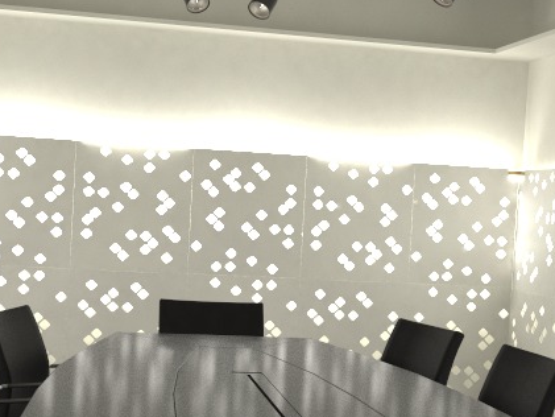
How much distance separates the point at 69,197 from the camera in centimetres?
602

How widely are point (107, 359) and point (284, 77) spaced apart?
9.87 feet

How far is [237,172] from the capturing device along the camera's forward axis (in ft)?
20.6

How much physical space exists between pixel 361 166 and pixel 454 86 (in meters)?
0.72

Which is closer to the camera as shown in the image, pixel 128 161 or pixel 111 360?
pixel 111 360

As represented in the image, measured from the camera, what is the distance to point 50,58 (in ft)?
20.1

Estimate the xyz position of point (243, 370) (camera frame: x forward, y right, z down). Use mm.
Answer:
(3522, -102, 487)

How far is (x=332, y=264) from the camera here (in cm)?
622

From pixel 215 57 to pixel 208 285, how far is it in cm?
121

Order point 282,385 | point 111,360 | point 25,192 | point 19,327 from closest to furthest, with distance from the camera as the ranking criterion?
point 282,385, point 111,360, point 19,327, point 25,192

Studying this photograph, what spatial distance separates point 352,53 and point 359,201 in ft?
2.67

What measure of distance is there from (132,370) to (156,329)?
2.69m

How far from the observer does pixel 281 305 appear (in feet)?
20.3

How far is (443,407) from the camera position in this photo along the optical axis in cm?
304

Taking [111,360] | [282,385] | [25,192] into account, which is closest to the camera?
[282,385]

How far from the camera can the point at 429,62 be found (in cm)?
644

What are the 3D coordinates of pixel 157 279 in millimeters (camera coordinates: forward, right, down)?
(6079, -617, 366)

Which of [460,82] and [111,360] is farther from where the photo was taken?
[460,82]

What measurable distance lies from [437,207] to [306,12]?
1266 millimetres

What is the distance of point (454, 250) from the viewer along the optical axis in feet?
20.8

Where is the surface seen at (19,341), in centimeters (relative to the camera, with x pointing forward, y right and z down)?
(398, -87, 45)

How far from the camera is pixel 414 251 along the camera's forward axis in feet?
20.7

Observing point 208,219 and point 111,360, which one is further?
point 208,219
